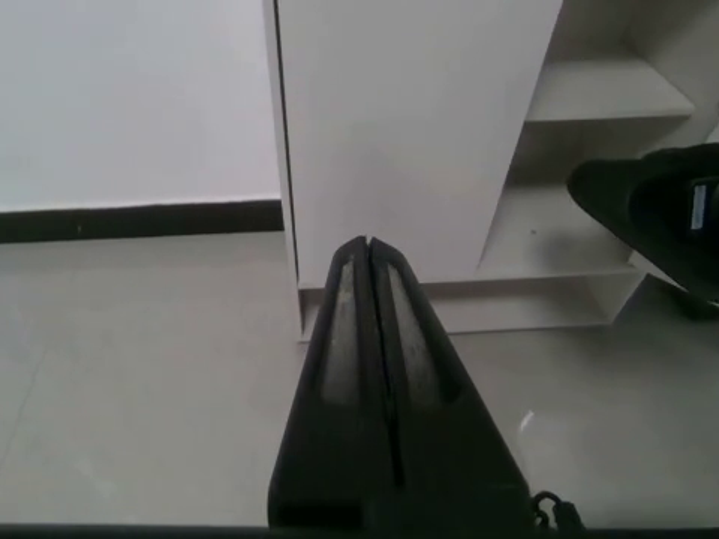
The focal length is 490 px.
### Measure how far the grey floor tiles seen at (75, 373) and the point at (45, 372) are from each other. Spell it out.
Thirty-eight millimetres.

### If I'm looking through this camera, how far away is the grey floor tiles seen at (75, 373)? Spell it out.
Five hundred eighty-nine millimetres.

### What is the distance between the camera and the point at (610, 473)? Spell it out.
Five hundred sixty-five millimetres.

### depth from camera for the point at (62, 500)
Spell it out.
Four hundred ninety-five millimetres.

### whether the point at (240, 189) is farther from the viewer than the point at (45, 372)
True or false?
True.

### Say the depth of the point at (553, 433). Spell it out.
Five hundred ninety-two millimetres.

### For this image, determine the depth of the point at (697, 319). Spell it out.
Seven hundred fourteen millimetres.

### What's the z-distance of the point at (17, 190) from the camera? Spell it out.
Six hundred fifty-three millimetres.

